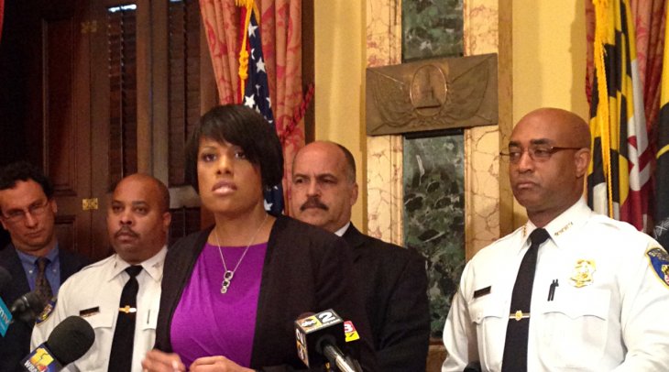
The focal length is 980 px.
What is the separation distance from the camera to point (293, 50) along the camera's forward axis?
465 cm

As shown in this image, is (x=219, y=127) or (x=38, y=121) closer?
(x=219, y=127)

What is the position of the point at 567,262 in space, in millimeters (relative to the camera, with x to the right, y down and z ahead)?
(793, 260, 3322)

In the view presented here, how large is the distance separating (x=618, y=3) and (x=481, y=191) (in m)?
0.96

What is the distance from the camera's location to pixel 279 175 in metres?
2.67

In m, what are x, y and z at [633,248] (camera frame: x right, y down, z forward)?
(0.99, 0.21, 3.22)

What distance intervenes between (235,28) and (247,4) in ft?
0.56

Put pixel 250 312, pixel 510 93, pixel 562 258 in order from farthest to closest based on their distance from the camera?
pixel 510 93, pixel 562 258, pixel 250 312

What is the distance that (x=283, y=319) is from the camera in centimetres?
243

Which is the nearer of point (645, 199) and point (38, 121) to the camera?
point (645, 199)

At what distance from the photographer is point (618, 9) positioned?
13.0ft

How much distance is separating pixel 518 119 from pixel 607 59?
0.56m

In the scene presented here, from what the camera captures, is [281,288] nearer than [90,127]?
Yes

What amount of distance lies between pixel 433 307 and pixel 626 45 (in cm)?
139

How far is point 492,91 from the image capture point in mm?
4285

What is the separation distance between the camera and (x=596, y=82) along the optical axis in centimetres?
400

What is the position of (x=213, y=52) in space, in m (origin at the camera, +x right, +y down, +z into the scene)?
(-0.59, -0.65, 4.73)

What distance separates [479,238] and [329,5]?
1.47 m

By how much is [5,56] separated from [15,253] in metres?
1.36

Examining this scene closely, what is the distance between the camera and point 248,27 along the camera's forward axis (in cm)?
461

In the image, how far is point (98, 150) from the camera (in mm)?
5387

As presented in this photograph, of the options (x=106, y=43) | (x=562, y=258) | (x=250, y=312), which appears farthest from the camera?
(x=106, y=43)

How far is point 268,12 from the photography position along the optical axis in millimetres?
4691
